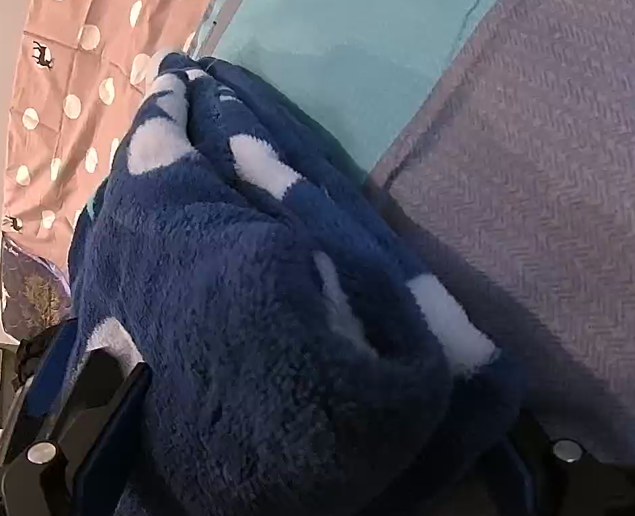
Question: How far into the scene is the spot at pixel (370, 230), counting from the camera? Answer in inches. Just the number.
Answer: 4.8

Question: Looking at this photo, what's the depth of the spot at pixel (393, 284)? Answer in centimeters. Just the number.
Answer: 9.8

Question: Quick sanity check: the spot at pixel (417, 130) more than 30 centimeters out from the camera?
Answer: no

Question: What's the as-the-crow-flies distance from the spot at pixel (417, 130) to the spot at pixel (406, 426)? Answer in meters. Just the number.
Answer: 0.100

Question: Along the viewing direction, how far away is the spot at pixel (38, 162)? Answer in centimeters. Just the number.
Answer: 104.7

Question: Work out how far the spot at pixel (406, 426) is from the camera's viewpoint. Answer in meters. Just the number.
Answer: 0.074

